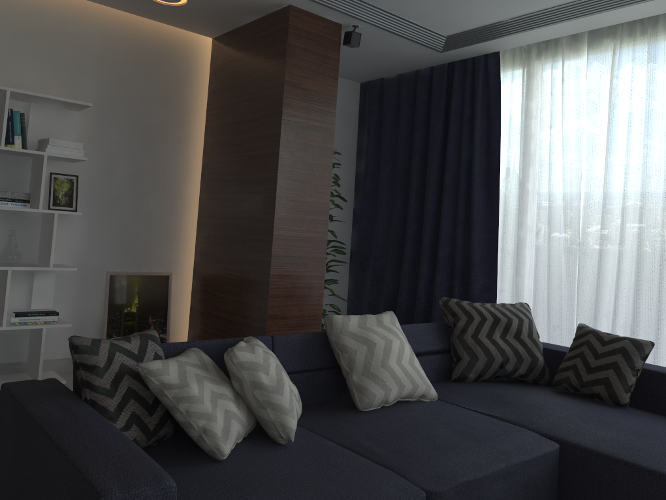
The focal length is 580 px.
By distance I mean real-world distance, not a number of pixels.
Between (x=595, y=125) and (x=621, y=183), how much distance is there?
1.41ft

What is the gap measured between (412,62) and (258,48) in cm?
144

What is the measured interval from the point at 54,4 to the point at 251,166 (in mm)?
1737

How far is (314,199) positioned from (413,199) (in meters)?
1.31

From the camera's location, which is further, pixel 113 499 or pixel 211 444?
pixel 211 444

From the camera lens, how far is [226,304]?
4.09 m

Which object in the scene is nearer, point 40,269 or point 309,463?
point 309,463

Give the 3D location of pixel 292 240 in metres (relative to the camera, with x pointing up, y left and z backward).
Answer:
(0.07, 0.27, -3.79)

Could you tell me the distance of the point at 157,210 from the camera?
173 inches

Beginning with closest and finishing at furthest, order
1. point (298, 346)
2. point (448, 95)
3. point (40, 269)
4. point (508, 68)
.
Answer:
point (298, 346) < point (40, 269) < point (508, 68) < point (448, 95)

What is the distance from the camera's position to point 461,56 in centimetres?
448

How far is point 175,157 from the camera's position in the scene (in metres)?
4.45

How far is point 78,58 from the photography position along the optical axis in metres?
3.93

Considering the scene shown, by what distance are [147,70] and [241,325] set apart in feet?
6.68

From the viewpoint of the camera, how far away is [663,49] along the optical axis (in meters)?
3.54

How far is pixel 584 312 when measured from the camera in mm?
3901

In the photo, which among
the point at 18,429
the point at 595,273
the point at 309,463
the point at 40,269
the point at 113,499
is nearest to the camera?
the point at 113,499

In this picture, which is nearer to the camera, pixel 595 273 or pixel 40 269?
pixel 40 269

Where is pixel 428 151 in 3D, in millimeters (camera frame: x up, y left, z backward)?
(828, -804, -4793)

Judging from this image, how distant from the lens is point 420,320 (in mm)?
4826

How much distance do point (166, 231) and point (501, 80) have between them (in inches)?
111

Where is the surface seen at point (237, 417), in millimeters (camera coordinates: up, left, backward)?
(-571, 326, -2040)

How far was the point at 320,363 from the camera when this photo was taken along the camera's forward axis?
2.72 m
